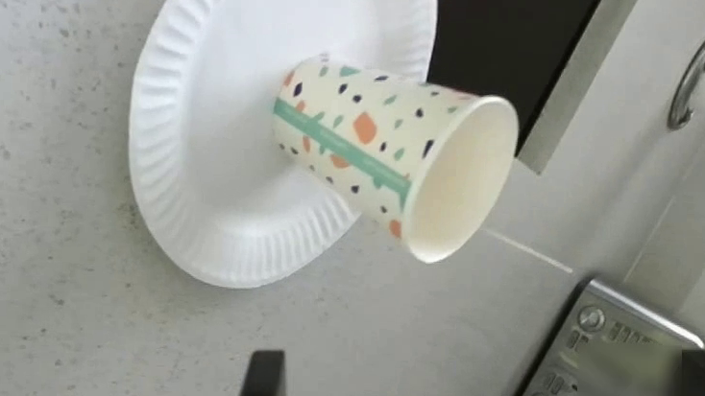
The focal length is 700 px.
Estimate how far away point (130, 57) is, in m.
0.305
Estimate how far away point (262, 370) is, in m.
0.145
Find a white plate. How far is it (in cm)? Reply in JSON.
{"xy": [271, 5], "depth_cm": 34.6}
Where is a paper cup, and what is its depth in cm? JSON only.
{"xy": [403, 141], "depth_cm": 32.9}
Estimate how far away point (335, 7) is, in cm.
38.1
